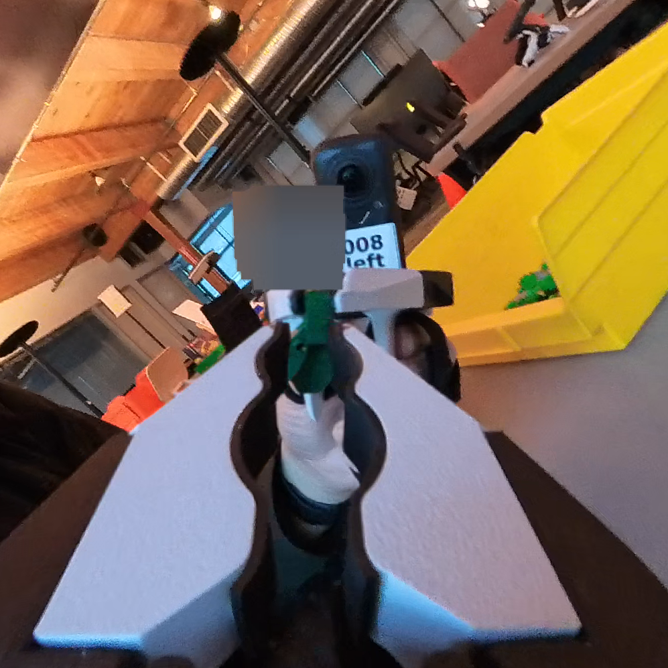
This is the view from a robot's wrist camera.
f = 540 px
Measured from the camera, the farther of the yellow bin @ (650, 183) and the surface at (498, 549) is the yellow bin @ (650, 183).
